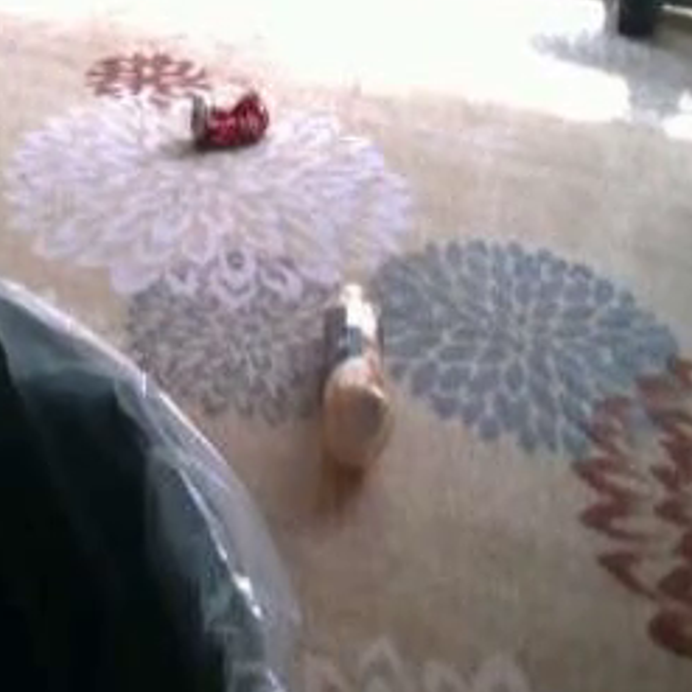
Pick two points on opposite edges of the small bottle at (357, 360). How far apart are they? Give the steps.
Physical size ≈ 17.9 cm
Endpoints: (357, 287), (357, 469)
Size in pixels = 469 − 287 = 182 px
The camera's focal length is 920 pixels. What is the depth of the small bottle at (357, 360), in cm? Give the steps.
Depth = focal length × physical size ÷ size in pixels = 920 × 17.9 ÷ 182 = 90.5 cm
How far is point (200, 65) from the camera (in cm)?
159.1
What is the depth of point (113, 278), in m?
1.07
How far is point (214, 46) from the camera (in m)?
1.66
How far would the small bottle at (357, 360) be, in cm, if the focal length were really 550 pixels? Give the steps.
Depth = focal length × physical size ÷ size in pixels = 550 × 17.9 ÷ 182 = 54.1 cm
